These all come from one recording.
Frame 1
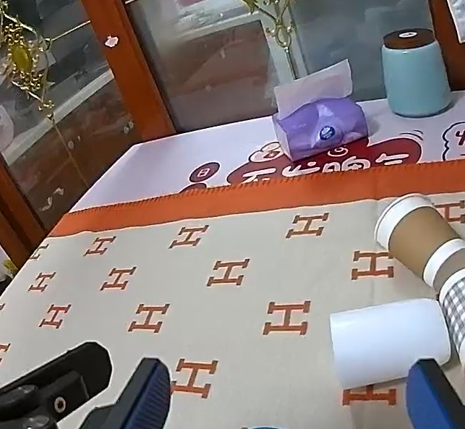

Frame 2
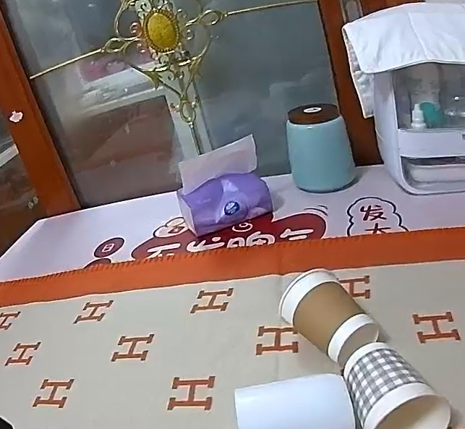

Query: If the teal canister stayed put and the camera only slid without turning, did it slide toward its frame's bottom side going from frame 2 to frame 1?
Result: Yes.
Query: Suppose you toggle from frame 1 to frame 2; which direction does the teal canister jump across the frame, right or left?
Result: Left.
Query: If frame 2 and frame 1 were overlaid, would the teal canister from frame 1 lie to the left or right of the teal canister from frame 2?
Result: Right.
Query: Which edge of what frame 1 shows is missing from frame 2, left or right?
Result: Left.
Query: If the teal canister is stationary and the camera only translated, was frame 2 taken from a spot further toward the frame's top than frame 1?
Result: Yes.
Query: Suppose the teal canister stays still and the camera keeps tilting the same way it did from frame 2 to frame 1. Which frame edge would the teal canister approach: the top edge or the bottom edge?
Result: The top edge.
